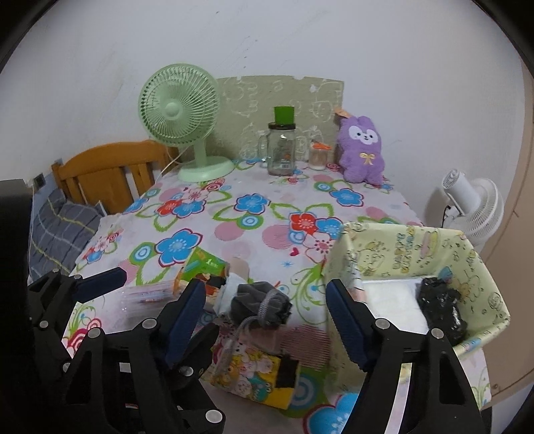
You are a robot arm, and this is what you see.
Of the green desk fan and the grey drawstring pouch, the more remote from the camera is the green desk fan.
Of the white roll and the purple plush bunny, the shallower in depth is the white roll.
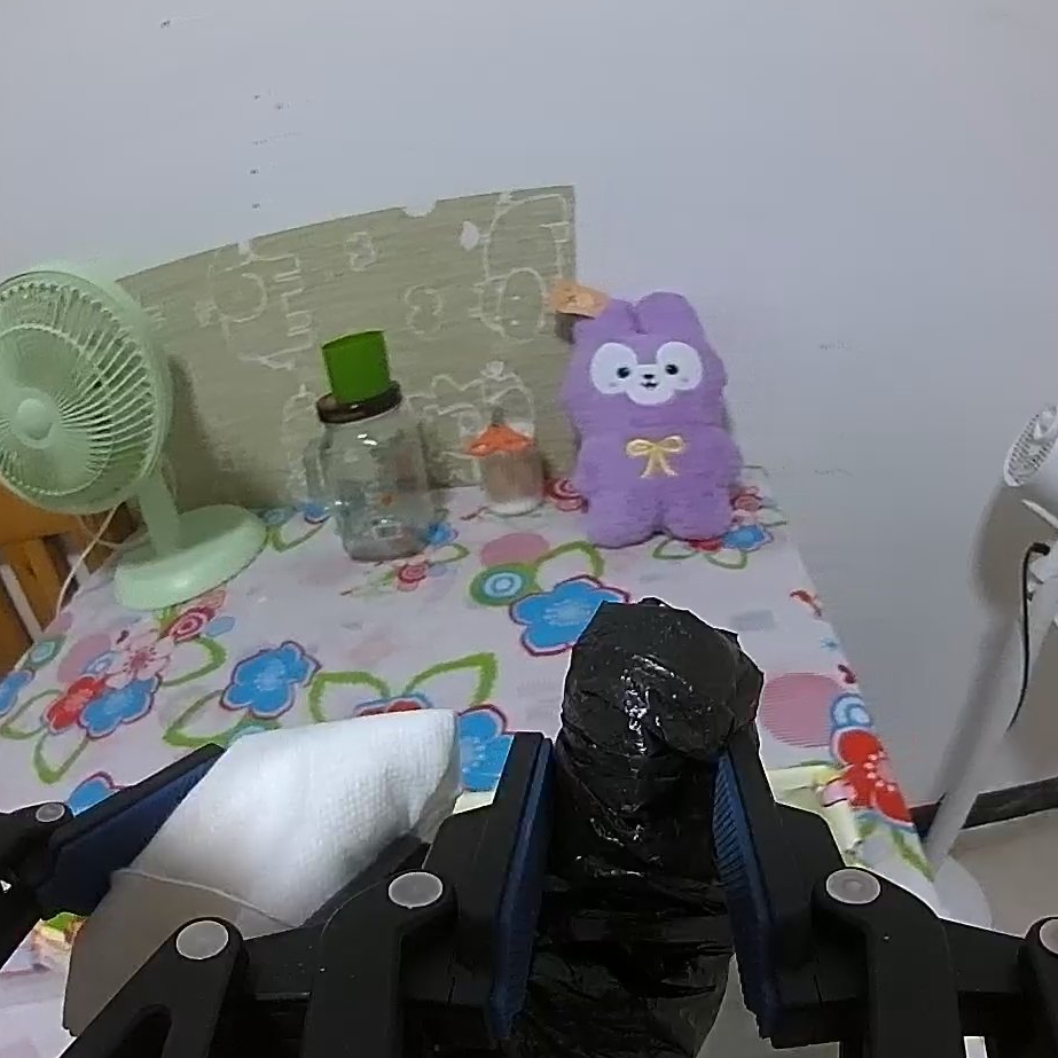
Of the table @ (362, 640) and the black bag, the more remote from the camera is the table.
